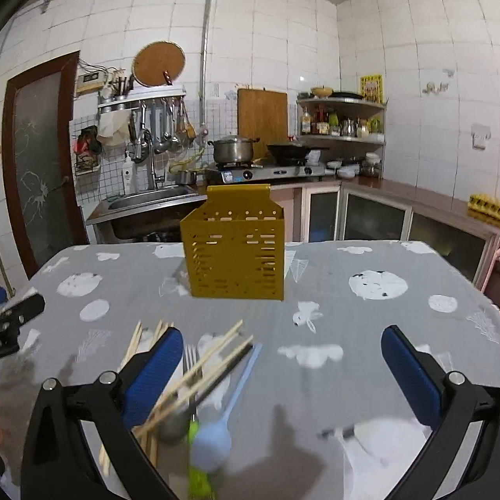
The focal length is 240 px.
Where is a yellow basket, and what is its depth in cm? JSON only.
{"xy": [233, 237], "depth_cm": 33.7}
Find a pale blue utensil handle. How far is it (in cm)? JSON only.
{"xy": [259, 346], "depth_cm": 28.5}
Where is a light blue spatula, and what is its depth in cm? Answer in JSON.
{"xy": [211, 445], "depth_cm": 16.2}
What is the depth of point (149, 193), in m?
1.205
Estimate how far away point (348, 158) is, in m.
2.048
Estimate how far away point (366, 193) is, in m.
1.401
